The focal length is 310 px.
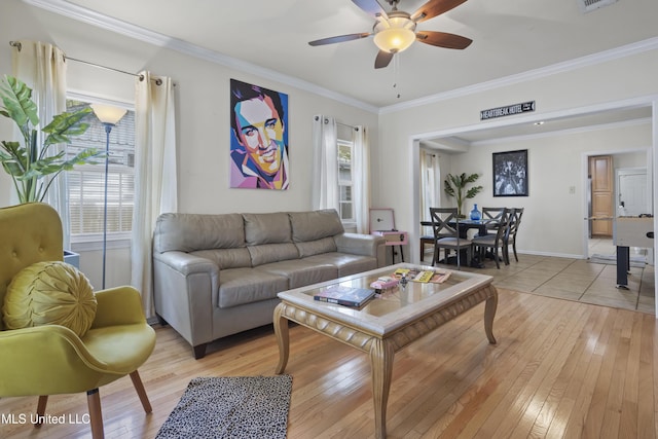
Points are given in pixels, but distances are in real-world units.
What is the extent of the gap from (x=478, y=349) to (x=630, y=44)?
334 centimetres

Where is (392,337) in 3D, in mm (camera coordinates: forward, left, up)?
(1444, -290, -543)

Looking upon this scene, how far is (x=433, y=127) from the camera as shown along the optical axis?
15.0ft

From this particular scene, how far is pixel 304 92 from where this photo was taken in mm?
4105

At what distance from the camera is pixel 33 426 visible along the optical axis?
60.4 inches

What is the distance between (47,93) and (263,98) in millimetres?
1945

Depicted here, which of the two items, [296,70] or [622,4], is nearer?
[622,4]

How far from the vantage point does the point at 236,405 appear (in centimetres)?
165

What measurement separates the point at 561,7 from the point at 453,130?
6.36 ft

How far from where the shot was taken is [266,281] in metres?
2.51

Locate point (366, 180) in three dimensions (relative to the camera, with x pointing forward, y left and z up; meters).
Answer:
(4.82, -0.57, 0.60)

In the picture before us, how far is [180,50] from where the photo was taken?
3047 mm

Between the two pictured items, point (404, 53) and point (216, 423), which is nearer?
point (216, 423)

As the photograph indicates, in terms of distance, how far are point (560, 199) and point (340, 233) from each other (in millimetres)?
4876

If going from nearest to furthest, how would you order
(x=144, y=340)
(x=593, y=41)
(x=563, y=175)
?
(x=144, y=340)
(x=593, y=41)
(x=563, y=175)

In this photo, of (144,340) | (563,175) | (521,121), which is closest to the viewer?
(144,340)

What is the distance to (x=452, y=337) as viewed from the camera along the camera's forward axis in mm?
2504

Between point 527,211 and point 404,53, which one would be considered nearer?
point 404,53

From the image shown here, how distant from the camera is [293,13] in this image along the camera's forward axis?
2570 mm

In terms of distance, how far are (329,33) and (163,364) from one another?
118 inches

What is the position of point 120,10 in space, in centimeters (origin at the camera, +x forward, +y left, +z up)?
(251, 166, 166)

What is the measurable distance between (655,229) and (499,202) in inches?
159

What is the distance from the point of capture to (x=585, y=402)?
1.67 metres
